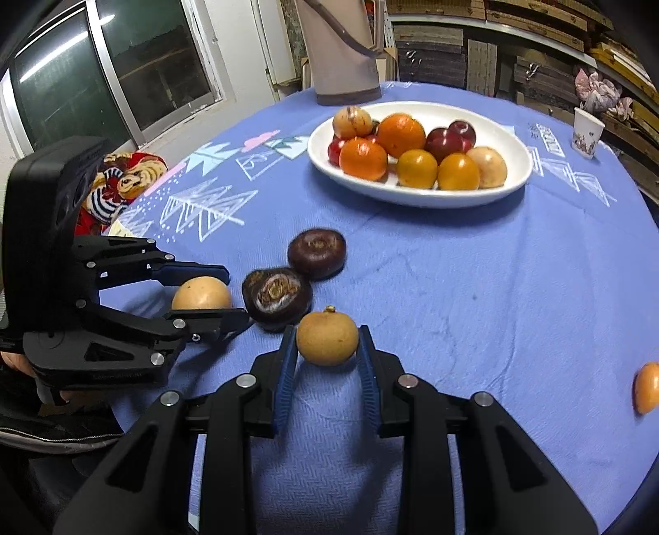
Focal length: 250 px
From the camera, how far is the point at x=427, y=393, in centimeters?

approximately 6.8 centimeters

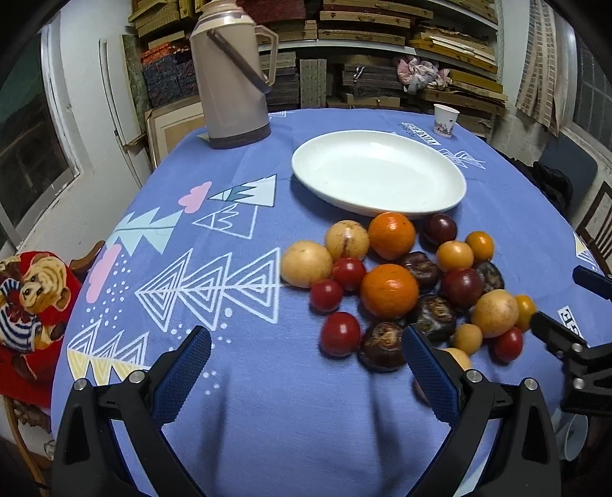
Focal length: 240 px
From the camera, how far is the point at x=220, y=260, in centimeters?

approximately 24.2 centimeters

